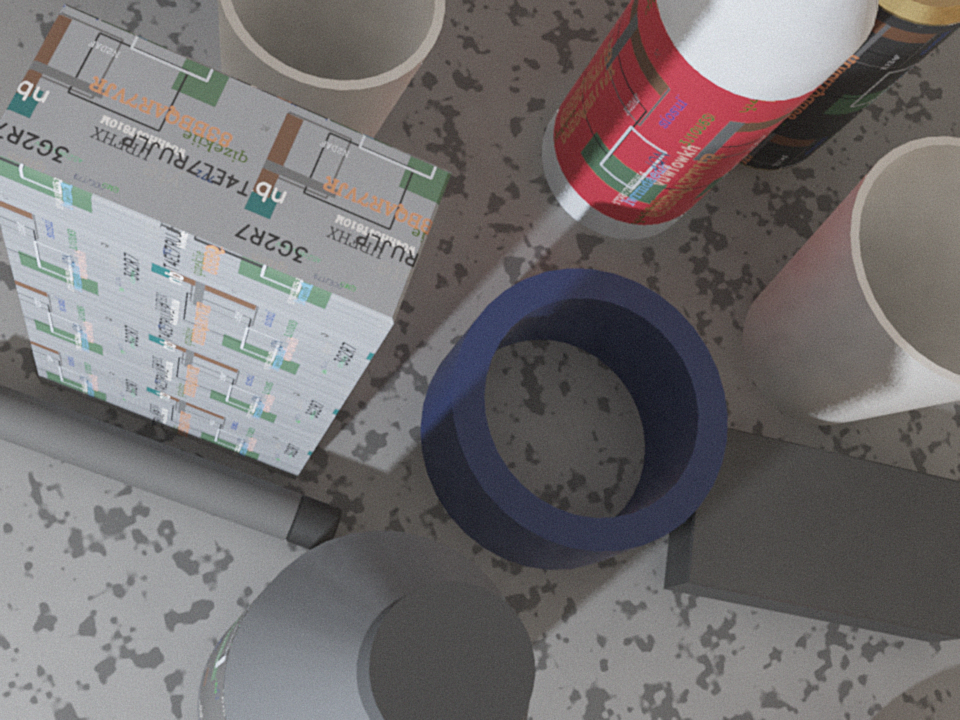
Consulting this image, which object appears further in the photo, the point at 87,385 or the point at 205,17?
the point at 205,17

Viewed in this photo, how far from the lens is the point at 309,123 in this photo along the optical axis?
27.4 cm

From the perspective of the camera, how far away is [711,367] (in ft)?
1.41

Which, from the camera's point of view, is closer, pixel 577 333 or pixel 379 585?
pixel 379 585

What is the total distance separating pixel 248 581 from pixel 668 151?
203mm

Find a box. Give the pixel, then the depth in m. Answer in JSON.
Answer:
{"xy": [201, 242], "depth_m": 0.261}

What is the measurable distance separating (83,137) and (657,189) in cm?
23.9

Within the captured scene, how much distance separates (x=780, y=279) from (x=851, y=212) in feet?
0.21

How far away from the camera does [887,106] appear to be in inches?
21.45

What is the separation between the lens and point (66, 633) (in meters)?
0.40

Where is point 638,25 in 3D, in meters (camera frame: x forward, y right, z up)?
(0.397, 0.051, 0.108)

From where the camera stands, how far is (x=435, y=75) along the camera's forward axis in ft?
1.61

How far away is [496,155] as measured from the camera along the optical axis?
486 mm

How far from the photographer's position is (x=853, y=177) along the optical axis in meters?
0.53

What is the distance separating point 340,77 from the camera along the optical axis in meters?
0.45

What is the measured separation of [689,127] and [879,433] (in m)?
0.17

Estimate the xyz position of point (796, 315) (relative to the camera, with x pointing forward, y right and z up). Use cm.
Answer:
(43.8, 11.2, 1.6)

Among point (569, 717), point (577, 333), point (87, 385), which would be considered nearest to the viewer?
point (87, 385)
